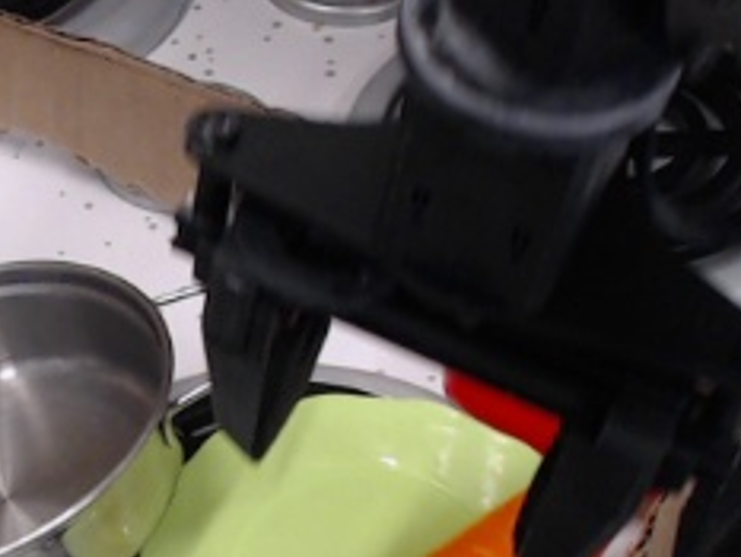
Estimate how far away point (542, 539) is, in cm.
33.1
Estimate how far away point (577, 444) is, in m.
0.307
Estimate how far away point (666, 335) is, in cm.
29.6
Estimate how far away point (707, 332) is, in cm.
29.7
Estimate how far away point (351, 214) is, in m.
0.307
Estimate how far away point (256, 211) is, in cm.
32.1
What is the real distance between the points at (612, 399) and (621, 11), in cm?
8.1
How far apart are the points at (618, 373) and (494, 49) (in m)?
0.074
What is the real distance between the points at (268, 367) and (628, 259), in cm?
6.8
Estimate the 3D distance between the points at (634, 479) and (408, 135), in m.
0.069
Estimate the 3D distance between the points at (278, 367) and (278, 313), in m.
0.024
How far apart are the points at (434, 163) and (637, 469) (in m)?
0.062
